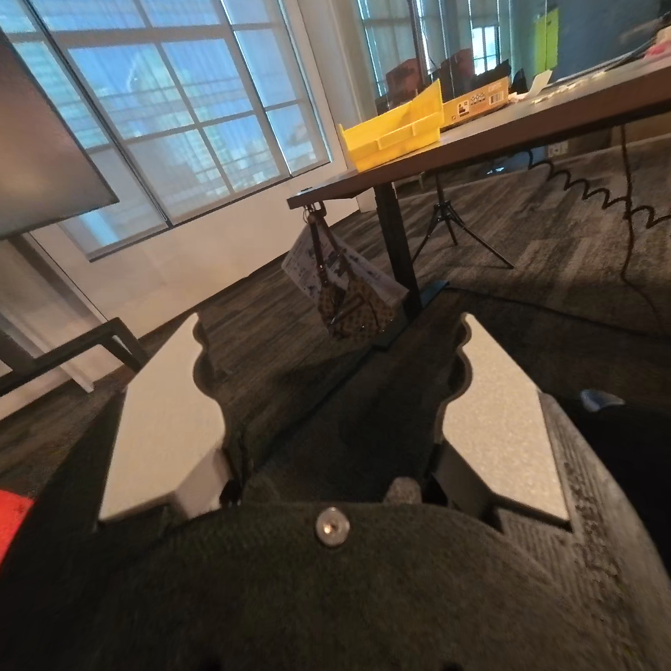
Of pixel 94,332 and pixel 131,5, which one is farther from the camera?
pixel 131,5
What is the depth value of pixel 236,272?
305 cm
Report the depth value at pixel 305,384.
121 cm
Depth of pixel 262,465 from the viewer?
93 cm
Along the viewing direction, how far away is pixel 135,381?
9 cm
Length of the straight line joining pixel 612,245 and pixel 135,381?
178 cm
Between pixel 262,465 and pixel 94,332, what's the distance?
99 cm
